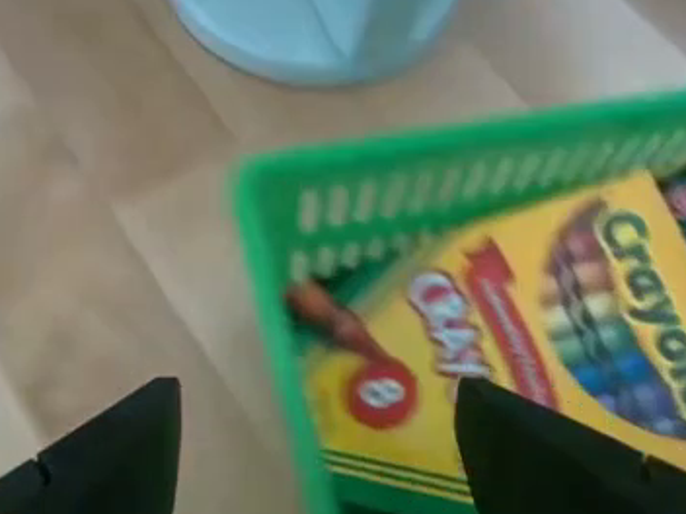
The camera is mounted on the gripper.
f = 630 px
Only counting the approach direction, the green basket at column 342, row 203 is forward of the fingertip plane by 5.0 cm.
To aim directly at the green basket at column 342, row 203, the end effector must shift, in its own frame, up.
